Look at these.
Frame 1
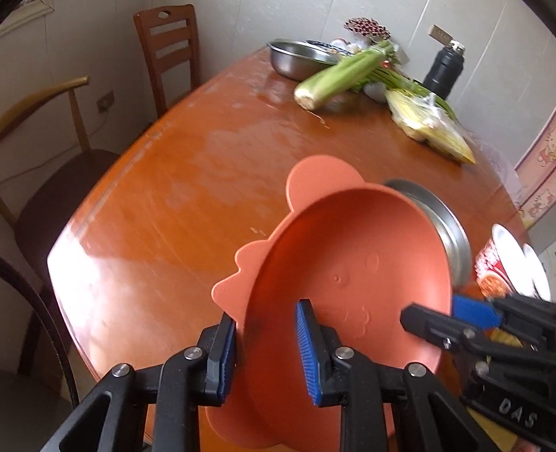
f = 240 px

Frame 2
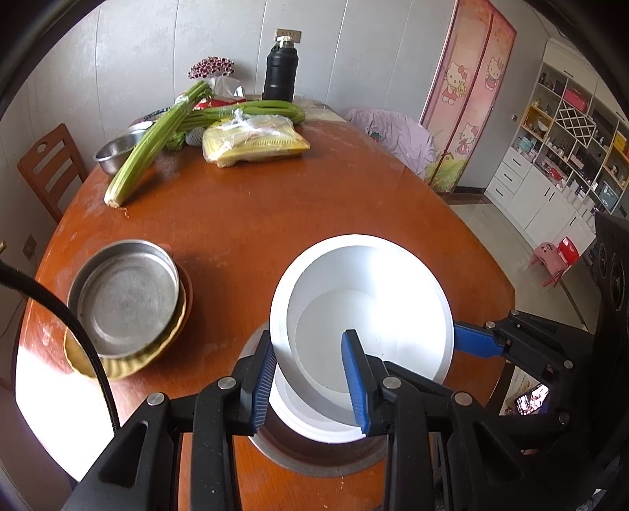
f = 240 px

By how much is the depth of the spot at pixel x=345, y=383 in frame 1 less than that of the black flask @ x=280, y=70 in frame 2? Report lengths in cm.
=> 48.3 cm.
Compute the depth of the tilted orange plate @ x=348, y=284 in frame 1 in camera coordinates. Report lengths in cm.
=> Approximately 13.6 cm.
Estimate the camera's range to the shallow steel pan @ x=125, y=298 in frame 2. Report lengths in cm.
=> Approximately 19.9 cm.
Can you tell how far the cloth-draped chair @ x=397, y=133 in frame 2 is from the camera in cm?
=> Approximately 117.5 cm.
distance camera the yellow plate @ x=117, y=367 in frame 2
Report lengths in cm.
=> Approximately 14.1 cm.
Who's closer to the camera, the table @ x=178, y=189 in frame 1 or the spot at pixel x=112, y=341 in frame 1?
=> The spot at pixel x=112, y=341 in frame 1.
